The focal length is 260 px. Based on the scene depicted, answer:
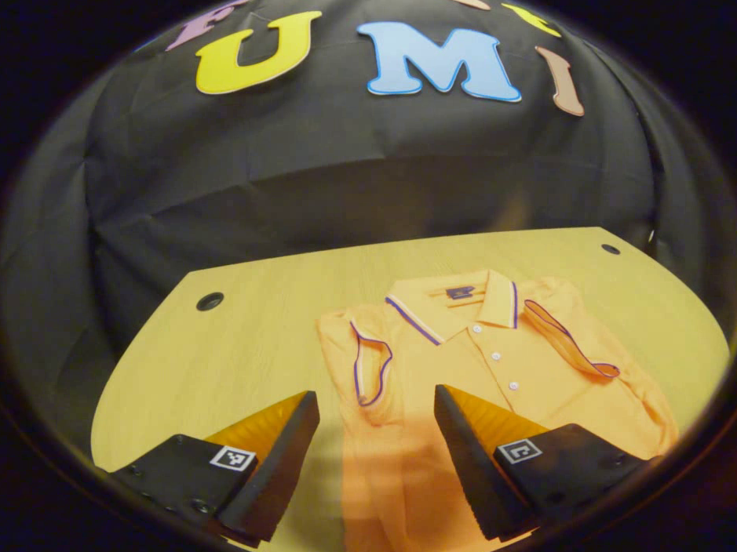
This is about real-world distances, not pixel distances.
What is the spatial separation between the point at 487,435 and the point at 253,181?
566mm

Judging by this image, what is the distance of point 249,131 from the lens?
401mm

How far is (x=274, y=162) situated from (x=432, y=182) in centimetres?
32.8

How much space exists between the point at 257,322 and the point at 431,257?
31.3cm

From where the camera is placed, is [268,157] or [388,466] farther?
[268,157]

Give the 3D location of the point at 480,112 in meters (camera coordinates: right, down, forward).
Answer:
(0.240, -0.406, 0.393)

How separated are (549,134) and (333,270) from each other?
2.112ft

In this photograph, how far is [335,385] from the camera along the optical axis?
0.219m

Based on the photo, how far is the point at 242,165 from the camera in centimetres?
43.7

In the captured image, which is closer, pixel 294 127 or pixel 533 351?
pixel 533 351

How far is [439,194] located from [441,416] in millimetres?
479

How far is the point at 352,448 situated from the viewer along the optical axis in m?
0.154

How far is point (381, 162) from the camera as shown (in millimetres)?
452

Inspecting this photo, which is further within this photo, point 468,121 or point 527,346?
point 468,121

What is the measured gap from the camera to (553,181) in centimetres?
46.4

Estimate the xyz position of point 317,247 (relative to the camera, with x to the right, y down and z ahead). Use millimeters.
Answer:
(-111, -71, 537)

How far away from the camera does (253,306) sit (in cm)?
35.9

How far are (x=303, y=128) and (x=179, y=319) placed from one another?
1.546 ft

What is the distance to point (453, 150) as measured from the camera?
44.0 centimetres

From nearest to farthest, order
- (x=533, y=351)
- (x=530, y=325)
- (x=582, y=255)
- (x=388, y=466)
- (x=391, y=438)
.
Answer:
(x=388, y=466), (x=391, y=438), (x=533, y=351), (x=530, y=325), (x=582, y=255)

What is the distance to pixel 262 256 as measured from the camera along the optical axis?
0.540 metres

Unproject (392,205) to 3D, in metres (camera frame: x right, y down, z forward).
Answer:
(0.048, -0.166, 0.496)

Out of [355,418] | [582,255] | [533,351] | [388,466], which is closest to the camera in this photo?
[388,466]
